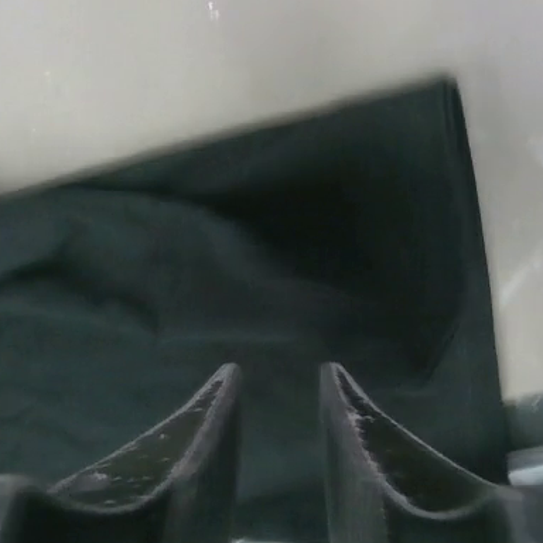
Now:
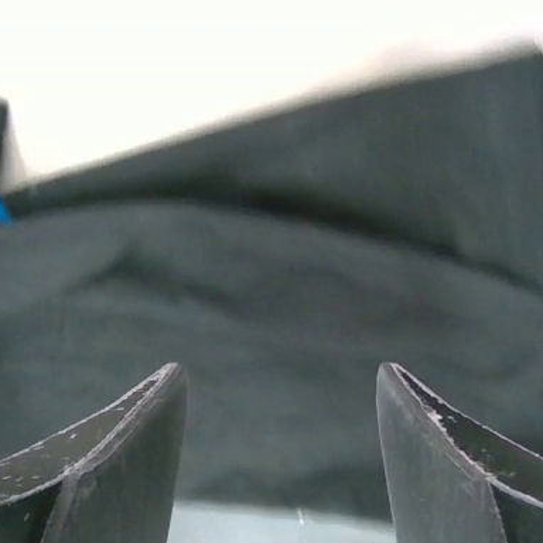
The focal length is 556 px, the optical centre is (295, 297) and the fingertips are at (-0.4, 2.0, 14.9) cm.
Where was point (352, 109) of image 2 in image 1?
[283, 134]
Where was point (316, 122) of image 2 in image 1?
[249, 146]
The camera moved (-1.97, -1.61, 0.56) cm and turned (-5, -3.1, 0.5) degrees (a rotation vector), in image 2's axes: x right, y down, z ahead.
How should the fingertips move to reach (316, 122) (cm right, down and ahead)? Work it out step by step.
Same point in image 1: (249, 146)
Lens distortion: small
With the camera's turn undone = (249, 146) rotated by (5, 3.1, -0.5) degrees = (277, 93)
Disparity in x = 277 - 316 = -39 px
Pixels from centre = 277 - 295 = -18 px
Depth = (focal length * move right - pixels from centre * move ahead) / disparity = (556 * (-1.97) - (-18) * 0.56) / (-39) = (-1095.32 - (-10.08)) / (-39) = -1085.24 / (-39) = 27.8 cm
Right of the camera = (x - centre x) * depth / focal length = (316 - 295) * 27.8 / 556 = 1.1 cm
Down from the camera = (y - centre y) * depth / focal length = (122 - 297) * 27.8 / 556 = -8.8 cm
Offset = (right, down, depth) - fingertips = (1.1, -8.8, 27.8) - (-0.4, 2.0, 14.9) = (1.5, -10.8, 12.9) cm
Between the fingers? no
